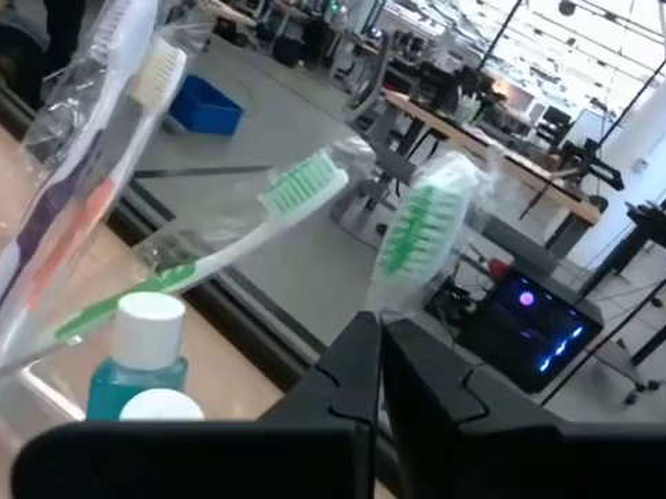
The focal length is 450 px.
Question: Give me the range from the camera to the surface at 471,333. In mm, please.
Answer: ~2211 mm

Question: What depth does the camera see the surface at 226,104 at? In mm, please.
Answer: ~3049 mm

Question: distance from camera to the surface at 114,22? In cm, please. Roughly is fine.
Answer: ~16 cm

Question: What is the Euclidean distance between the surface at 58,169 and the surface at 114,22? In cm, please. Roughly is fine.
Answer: ~6 cm

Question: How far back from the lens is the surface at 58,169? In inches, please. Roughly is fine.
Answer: ~6 in

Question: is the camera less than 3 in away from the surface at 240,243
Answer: no

